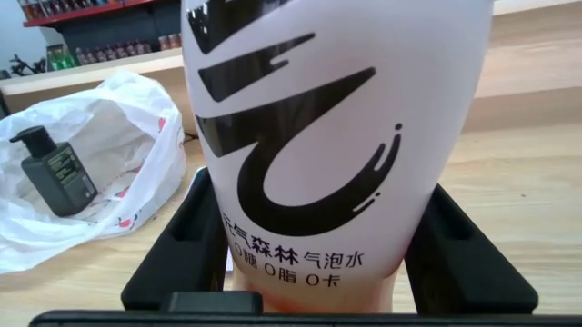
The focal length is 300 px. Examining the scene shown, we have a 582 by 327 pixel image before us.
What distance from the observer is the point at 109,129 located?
570mm

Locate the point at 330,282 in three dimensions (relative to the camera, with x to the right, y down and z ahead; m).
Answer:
(0.011, 0.032, 0.080)

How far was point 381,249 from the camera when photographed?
0.078m

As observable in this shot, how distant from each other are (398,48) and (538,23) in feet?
2.024

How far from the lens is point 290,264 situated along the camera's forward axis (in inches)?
3.05

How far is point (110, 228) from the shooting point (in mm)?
390

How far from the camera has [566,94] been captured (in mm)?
512

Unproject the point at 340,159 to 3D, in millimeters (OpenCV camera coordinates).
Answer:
(11, -1, 61)

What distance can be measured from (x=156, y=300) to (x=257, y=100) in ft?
0.160

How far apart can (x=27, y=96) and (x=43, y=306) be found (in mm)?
548

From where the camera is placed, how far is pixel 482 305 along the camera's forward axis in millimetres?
64

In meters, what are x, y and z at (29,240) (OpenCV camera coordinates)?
(-0.344, 0.101, 0.393)

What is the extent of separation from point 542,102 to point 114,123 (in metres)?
0.776

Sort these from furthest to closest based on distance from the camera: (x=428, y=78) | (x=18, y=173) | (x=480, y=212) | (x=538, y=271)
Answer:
1. (x=18, y=173)
2. (x=480, y=212)
3. (x=538, y=271)
4. (x=428, y=78)

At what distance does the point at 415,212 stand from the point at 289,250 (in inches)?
1.32

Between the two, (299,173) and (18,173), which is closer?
(299,173)

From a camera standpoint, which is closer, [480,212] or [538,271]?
[538,271]

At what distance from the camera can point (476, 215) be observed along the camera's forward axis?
1.087 ft

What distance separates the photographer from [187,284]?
6.9 centimetres

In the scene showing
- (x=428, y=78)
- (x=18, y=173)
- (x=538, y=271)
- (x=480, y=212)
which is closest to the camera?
(x=428, y=78)

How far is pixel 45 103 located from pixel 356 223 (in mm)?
619

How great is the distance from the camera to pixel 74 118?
1.728 feet
